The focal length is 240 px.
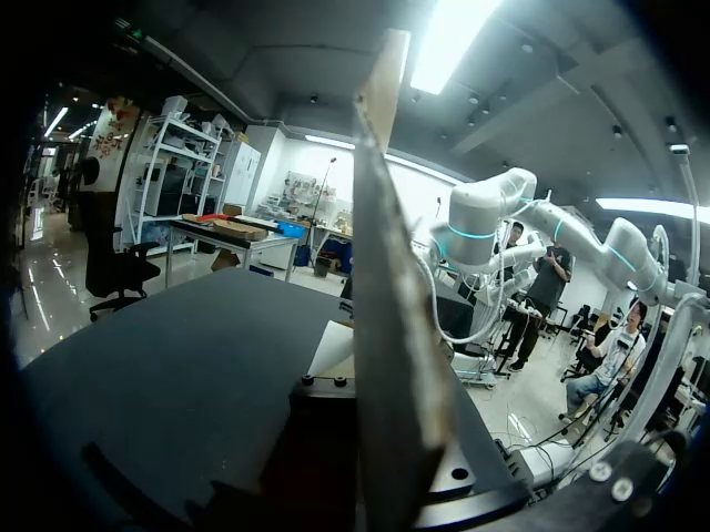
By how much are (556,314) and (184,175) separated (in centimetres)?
710.5

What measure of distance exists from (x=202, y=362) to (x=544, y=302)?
259.4 centimetres

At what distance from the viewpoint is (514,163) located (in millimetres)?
3610

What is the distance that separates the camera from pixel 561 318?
12.456 ft

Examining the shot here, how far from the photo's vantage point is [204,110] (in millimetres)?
2582

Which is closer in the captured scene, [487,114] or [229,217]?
[229,217]

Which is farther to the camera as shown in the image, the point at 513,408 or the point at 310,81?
the point at 310,81

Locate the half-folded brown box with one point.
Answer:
[392,334]

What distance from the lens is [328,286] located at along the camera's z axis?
342.3cm

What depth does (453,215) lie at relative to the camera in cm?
43.8

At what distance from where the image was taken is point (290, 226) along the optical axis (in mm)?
1910

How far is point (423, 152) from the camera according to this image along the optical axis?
13.319 ft

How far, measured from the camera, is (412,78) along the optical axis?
60.48 inches

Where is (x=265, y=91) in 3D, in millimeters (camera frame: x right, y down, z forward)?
(-1744, -3207, 2875)

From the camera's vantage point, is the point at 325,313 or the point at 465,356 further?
the point at 465,356

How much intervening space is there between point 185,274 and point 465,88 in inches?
161.46

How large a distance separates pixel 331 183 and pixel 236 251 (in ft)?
11.712

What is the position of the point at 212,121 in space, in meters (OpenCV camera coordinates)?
(-2.137, -2.142, 2.212)
